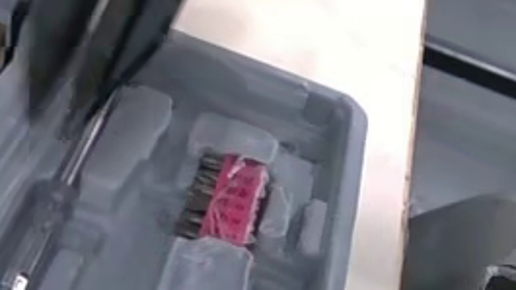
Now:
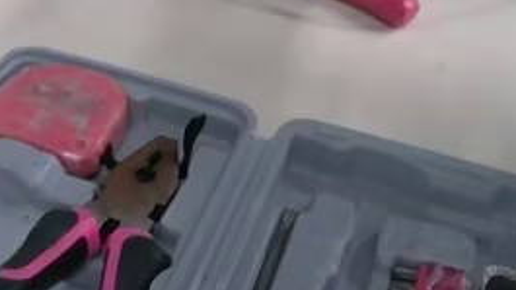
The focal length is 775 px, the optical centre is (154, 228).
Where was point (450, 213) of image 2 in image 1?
[261, 115]
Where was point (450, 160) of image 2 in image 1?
[265, 67]
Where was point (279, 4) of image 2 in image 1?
out of view
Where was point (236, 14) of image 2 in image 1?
out of view
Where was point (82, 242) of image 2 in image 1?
out of view
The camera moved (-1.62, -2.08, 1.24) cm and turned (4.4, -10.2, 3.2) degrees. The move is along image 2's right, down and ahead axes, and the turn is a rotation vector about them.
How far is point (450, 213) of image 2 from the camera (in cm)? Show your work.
Same point in image 1: (261, 115)
Lens distortion: small
With the camera's turn undone = (261, 115) rotated by (-4.4, 10.2, -3.2) degrees = (400, 162)
Disparity in y = 162 - 213 = -51 px
Pixels from centre = 162 - 228 = -66 px
Depth = (focal length * move down - pixels from centre * move ahead) / disparity = (775 * (-2.08) - (-66) * 1.24) / (-51) = (-1612 - (-81.84)) / (-51) = -1530.16 / (-51) = 30.0 cm
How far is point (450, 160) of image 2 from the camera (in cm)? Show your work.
Same point in image 1: (265, 67)
Lens distortion: small
With the camera's turn undone = (265, 67) rotated by (-4.4, 10.2, -3.2) degrees = (401, 113)
Disparity in x = 401 - 450 = -49 px
Pixels from centre = 401 - 154 = 247 px
Depth = (focal length * move right - pixels from centre * move ahead) / disparity = (775 * (-1.62) - 247 * 1.24) / (-49) = (-1255.5 - 306.28) / (-49) = -1561.78 / (-49) = 31.9 cm
